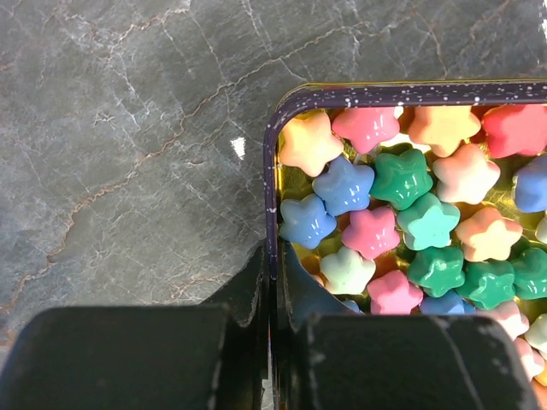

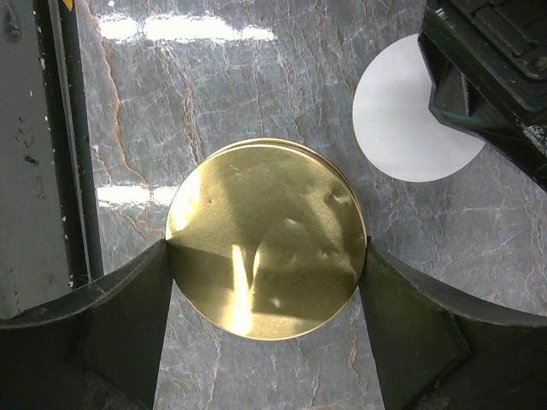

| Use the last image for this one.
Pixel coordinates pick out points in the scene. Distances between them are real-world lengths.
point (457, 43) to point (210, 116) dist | 127 mm |
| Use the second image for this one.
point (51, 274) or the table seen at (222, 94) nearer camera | the table seen at (222, 94) |
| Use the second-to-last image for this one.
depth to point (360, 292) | 147 mm |
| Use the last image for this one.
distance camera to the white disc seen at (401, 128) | 189 mm |
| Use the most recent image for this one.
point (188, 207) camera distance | 133 mm |
